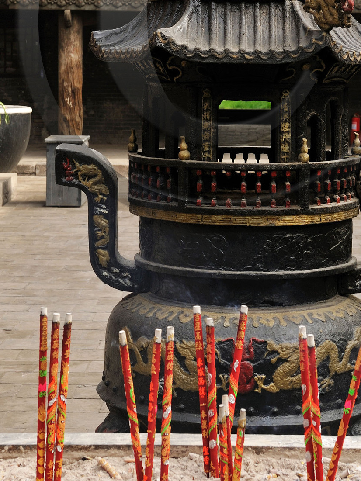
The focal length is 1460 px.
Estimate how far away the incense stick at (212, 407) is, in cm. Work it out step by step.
Edges: (209, 317), (215, 477)
True size ≈ 34.7 cm
Apparent size = sqrt((215 - 209)^2 + (477 - 317)^2) = 160 px
Depth = focal length * true size / apparent size = 1460 * 34.7 / 160 = 316.6 cm
